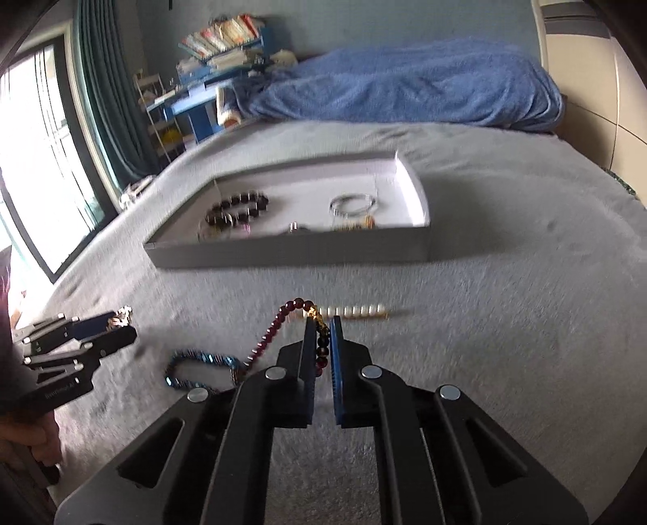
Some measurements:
The spot at (354, 435) is at a depth of 10.6cm.
The straight-line distance between the spot at (158, 407) and the spot at (284, 286) is 14.0cm.
The camera depth at the spot at (158, 407) is 12.6cm.
The spot at (284, 286) is at a depth of 19.9cm.
The spot at (187, 445) is at a depth of 4.4cm.
